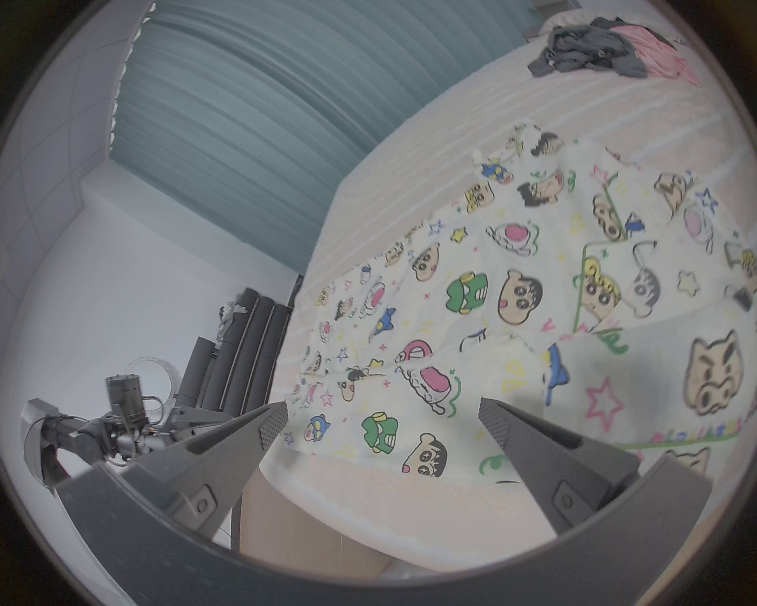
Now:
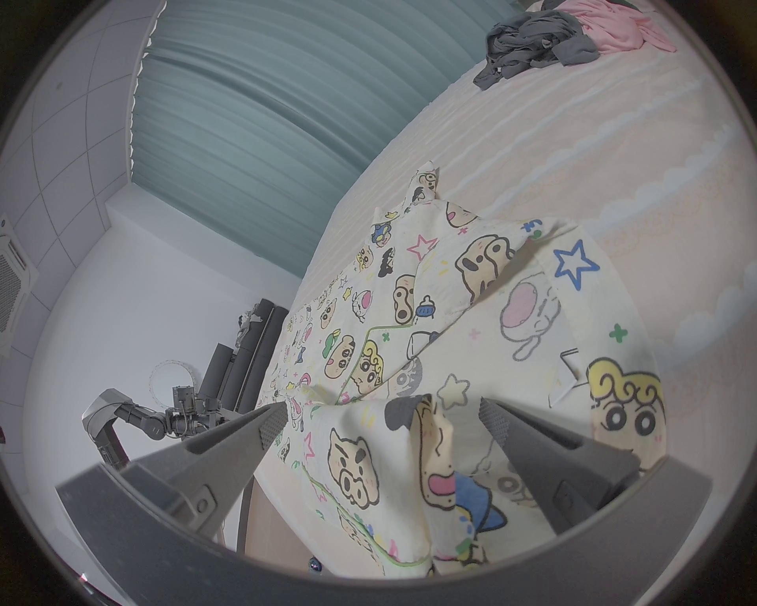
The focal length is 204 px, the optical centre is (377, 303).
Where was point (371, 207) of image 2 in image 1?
[428, 164]
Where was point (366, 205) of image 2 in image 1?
[414, 164]
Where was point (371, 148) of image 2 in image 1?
[376, 128]
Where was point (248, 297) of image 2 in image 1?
[231, 286]
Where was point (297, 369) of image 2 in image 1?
[385, 339]
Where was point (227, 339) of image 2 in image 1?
[208, 333]
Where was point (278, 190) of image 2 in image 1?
[270, 168]
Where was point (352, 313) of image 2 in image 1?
[497, 249]
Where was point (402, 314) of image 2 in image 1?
[612, 230]
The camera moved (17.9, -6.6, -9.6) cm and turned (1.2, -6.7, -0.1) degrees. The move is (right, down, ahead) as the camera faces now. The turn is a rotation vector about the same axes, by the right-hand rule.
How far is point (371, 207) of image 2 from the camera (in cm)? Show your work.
Match in image 1: (428, 164)
Lens distortion: too large to triangulate
Estimated depth ≈ 49.2 cm
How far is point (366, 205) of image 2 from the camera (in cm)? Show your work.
Match in image 1: (414, 164)
Lens distortion: too large to triangulate
Estimated depth ≈ 54.7 cm
